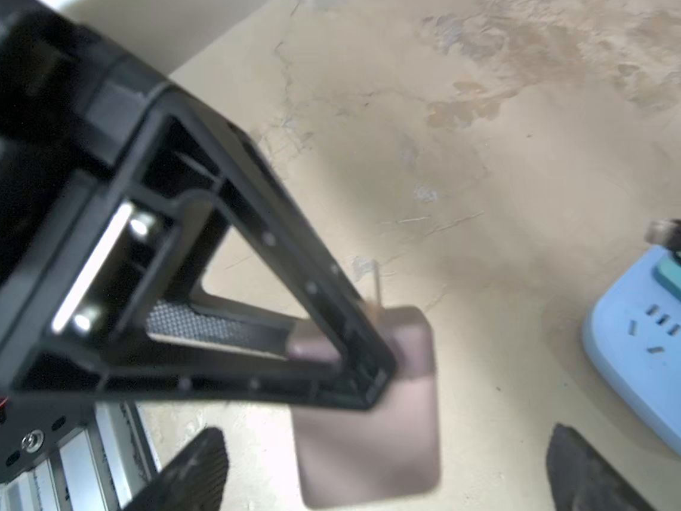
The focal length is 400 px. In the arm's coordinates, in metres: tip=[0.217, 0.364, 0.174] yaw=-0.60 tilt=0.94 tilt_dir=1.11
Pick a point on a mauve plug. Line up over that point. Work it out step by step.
Mauve plug: at (366, 433)
Where the gripper would land: (395, 455)
Gap right in the image ≈ -0.008 m
Gap up in the image ≈ 0.006 m
Image right, in the arm's axes = (cos(yaw), sin(yaw)) = (cos(-0.60), sin(-0.60)) = (0.825, -0.565)
Image up, in the arm's axes = (-sin(yaw), cos(yaw)) = (0.565, 0.825)
Move = gap right × image right + gap up × image up = -0.008 × (0.825, -0.565) + 0.006 × (0.565, 0.825) = (-0.003, 0.009) m
New position = tip + move = (0.217, 0.364) + (-0.003, 0.009) = (0.214, 0.373) m
Distance to move = √((-0.003)² + 0.009²) = 0.009 m
Lined up already (within 0.02 m)? 0.009 < 0.02, so yes
